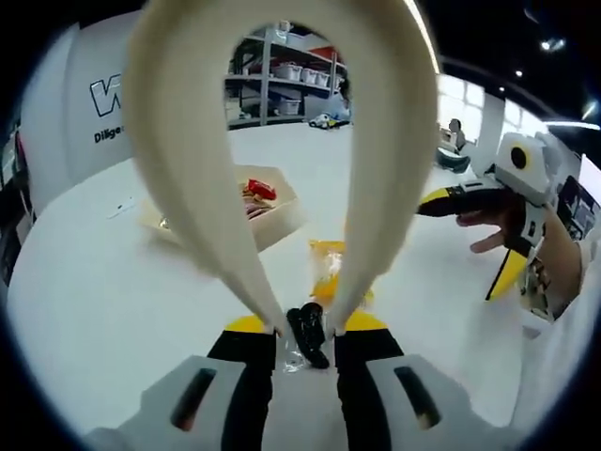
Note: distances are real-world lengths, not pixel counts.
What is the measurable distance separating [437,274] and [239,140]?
73.3cm

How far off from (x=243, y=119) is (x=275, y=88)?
82.1 cm

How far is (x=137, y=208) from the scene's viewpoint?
24.3cm

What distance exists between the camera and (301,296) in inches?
5.96

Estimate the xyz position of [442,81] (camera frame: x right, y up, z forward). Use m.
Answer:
(3.128, 3.264, 2.741)

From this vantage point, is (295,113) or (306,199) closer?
(306,199)

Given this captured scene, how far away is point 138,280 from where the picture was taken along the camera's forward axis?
0.453 feet

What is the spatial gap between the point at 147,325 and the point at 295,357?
0.12 metres

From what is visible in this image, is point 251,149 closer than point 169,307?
No

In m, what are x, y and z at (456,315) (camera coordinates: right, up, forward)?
(0.141, -0.083, 0.129)

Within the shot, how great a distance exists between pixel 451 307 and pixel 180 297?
9.55 inches

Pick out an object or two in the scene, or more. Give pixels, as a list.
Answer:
- white table (95, 292)

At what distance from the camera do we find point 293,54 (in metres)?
2.16

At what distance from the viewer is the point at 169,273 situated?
0.15m

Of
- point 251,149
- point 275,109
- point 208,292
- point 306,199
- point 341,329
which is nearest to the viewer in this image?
point 341,329

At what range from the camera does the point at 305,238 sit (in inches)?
8.39

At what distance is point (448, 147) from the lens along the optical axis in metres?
2.33

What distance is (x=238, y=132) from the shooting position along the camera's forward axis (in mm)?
886
